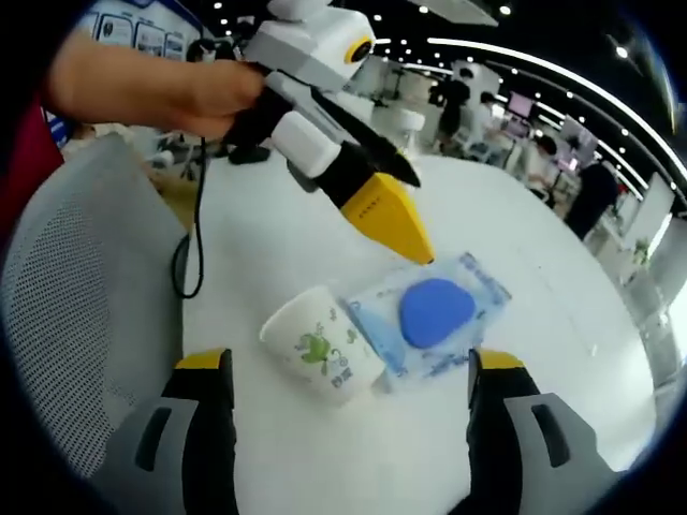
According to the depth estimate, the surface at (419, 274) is 276 mm from the camera.
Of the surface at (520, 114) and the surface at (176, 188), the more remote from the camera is the surface at (520, 114).
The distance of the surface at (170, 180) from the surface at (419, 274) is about 970 mm.
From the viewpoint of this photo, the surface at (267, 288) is 234 mm away.
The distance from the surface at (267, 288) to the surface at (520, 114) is 3642 mm.
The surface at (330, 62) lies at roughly 105 mm from the camera.
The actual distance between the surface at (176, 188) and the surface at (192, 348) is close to 827 mm.
